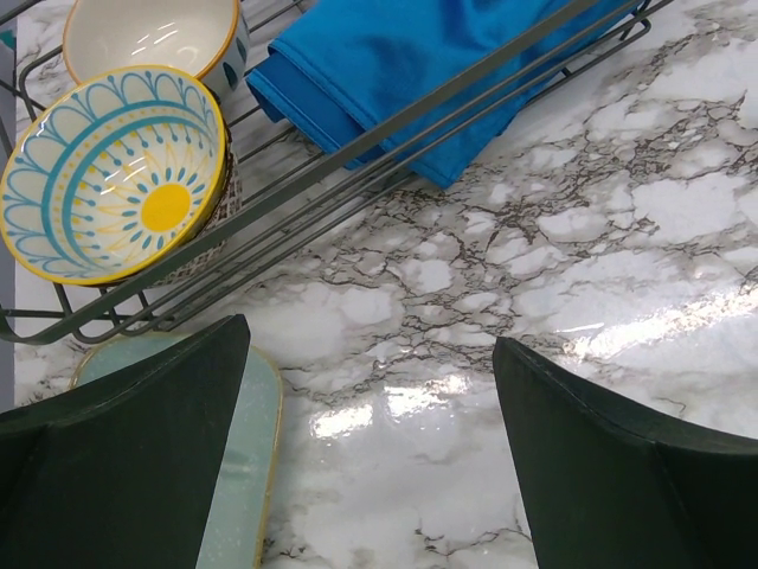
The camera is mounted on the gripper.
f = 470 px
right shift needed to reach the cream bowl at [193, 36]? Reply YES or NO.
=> NO
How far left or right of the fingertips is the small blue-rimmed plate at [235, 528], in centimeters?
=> 7.5 centimeters left
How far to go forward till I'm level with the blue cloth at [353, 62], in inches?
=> 6.2 inches
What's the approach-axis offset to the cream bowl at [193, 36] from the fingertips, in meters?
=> 0.245 meters
